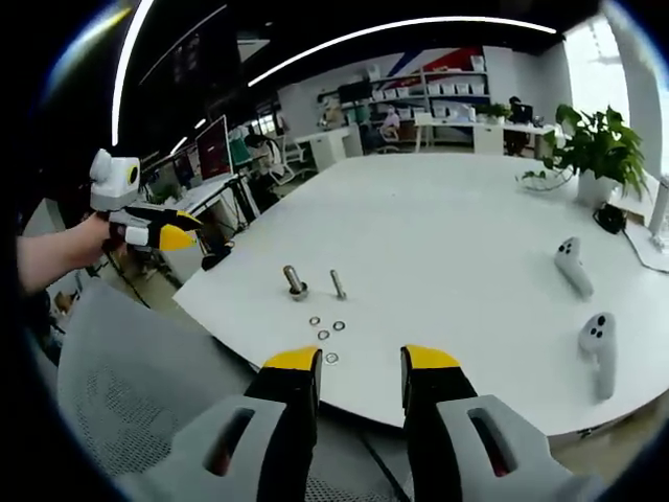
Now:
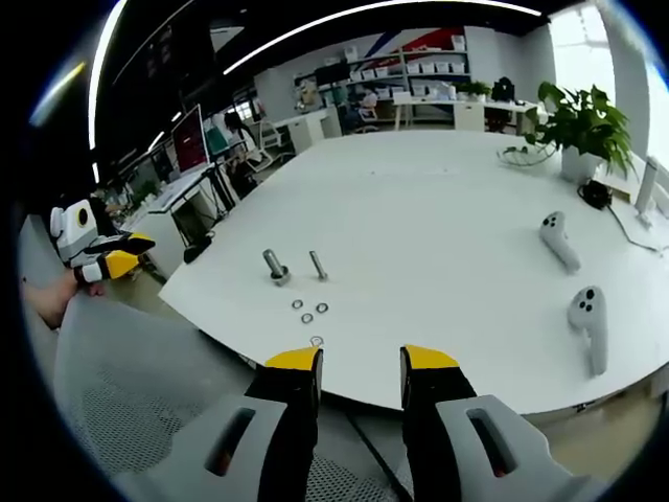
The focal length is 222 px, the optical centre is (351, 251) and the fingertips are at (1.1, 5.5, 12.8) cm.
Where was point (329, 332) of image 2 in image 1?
[345, 349]
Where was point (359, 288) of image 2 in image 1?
[376, 308]
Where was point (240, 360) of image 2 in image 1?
[250, 368]
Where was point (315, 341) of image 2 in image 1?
[330, 358]
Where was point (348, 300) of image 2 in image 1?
[365, 319]
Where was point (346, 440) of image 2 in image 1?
[357, 458]
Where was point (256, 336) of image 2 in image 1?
[270, 348]
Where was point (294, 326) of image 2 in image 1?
[309, 342]
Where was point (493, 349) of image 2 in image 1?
[504, 371]
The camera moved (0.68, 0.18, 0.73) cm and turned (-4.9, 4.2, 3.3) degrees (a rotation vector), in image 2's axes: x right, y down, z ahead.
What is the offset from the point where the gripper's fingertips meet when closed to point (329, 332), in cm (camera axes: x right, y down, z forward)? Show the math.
Same point in image 1: (345, 349)
Lens distortion: small
Without the rotation = (345, 349) rotated by (4.9, -4.2, -3.3) degrees = (334, 328)
Disparity in x = 334 − 329 = 5 px, too small to triangulate
Depth ≈ 29.0 cm
Right of the camera ≈ -2.9 cm
Down from the camera ≈ 11.2 cm
From the fingertips = (right, down, depth) − fingertips = (-2.9, 11.2, 29.0) − (1.1, 5.5, 12.8) = (-4.0, 5.7, 16.2) cm
Between the fingers? no
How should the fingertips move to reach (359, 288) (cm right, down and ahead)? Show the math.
Same point in image 1: (376, 308)
Lens distortion: small
Without the rotation = (376, 308) rotated by (4.9, -4.2, -3.3) degrees = (362, 287)
Disparity in x = 362 − 359 = 3 px, too small to triangulate
Depth ≈ 33.8 cm
Right of the camera = (x − centre x) × depth / focal length = (359 − 351) × 33.8 / 222 = 1.2 cm
Down from the camera = (y − centre y) × depth / focal length = (288 − 251) × 33.8 / 222 = 5.6 cm
From the fingertips = (right, down, depth) − fingertips = (1.2, 5.6, 33.8) − (1.1, 5.5, 12.8) = (0.1, 0.1, 21.0) cm
Between the fingers? no
